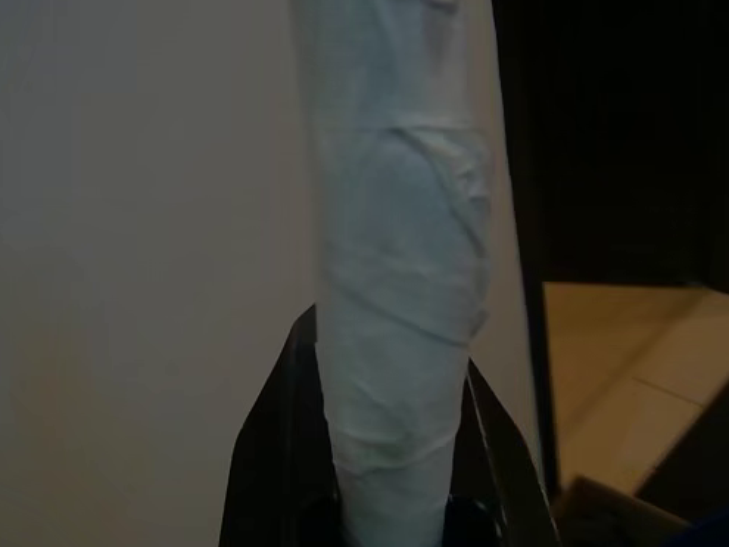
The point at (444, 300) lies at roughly 0.06 metres from the camera.
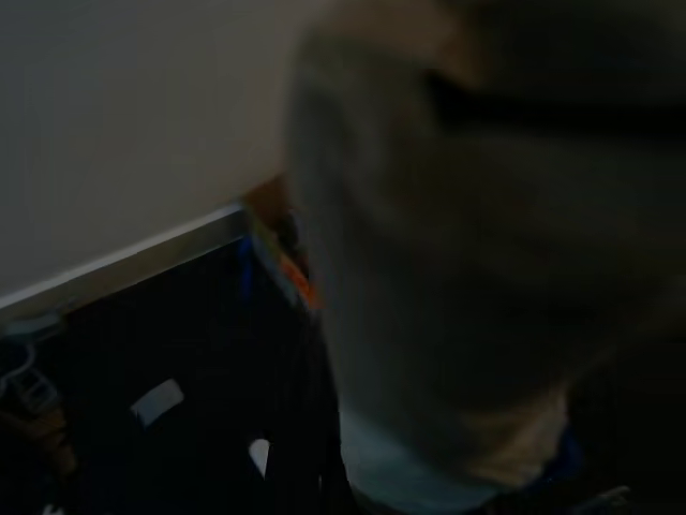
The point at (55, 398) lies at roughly 0.65 metres from the camera.
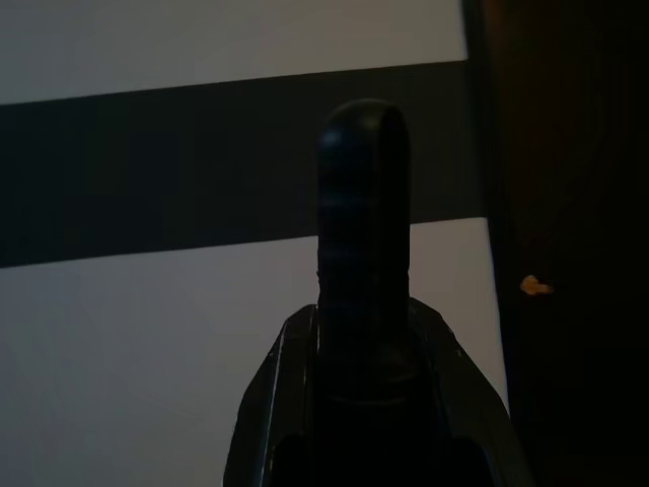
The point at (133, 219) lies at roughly 0.44 metres from the camera.
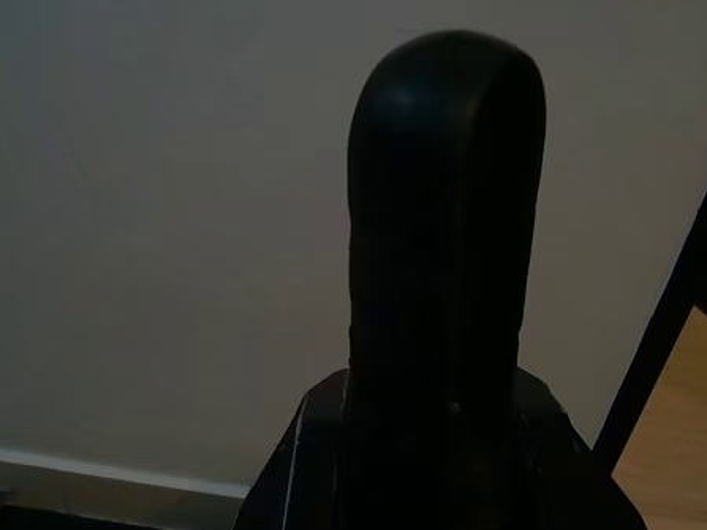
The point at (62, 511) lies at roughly 0.81 metres from the camera.
